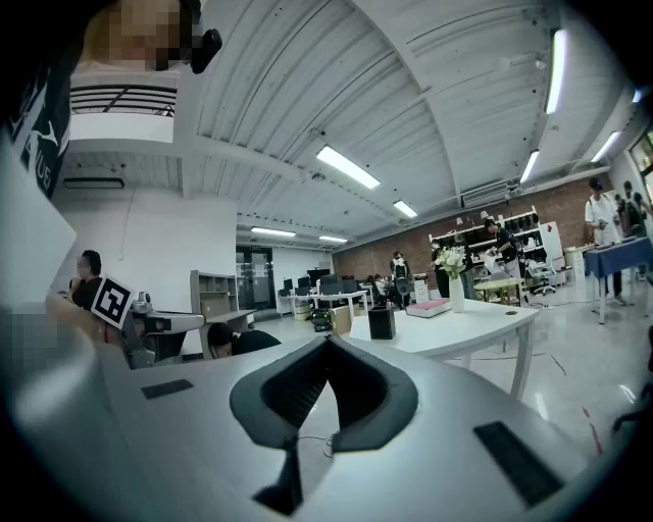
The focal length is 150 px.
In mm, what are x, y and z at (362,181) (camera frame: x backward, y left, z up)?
(-2246, -555, 1243)

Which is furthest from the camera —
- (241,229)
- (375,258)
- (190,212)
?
(375,258)

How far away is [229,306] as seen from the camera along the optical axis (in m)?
2.12

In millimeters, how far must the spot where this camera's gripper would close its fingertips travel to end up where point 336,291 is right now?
3222

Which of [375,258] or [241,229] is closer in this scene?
[241,229]

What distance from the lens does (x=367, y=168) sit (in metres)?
2.46

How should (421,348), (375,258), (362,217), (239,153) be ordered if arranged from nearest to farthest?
1. (421,348)
2. (239,153)
3. (362,217)
4. (375,258)

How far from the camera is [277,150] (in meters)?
1.85

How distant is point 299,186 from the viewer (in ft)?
9.08

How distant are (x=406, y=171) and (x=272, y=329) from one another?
4605 millimetres

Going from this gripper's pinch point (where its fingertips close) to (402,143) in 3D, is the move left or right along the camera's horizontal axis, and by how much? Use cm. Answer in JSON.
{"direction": "right", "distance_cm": 114.9}

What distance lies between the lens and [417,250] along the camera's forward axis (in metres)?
4.41

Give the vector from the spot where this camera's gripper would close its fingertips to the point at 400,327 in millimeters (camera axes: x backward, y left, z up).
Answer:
(-541, -347, -260)

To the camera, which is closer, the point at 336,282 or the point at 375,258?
the point at 336,282

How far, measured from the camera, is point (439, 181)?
2.86 m

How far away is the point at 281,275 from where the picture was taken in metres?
4.59

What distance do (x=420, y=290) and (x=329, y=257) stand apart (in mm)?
3518

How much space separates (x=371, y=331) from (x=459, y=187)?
4.33m

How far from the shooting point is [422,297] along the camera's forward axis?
409.0 centimetres

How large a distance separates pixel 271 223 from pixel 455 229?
5235 millimetres

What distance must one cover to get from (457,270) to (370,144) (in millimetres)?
2180

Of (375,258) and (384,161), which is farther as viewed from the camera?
(375,258)

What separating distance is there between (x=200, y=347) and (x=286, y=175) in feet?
9.99

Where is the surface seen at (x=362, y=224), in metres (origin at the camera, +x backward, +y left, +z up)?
(-4.962, -1.166, 1.191)

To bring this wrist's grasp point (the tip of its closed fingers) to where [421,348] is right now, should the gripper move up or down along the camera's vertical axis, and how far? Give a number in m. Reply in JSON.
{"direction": "down", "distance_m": 0.225}

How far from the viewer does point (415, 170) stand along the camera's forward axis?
8.311ft

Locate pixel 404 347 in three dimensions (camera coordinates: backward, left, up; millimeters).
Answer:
(-447, -258, -290)
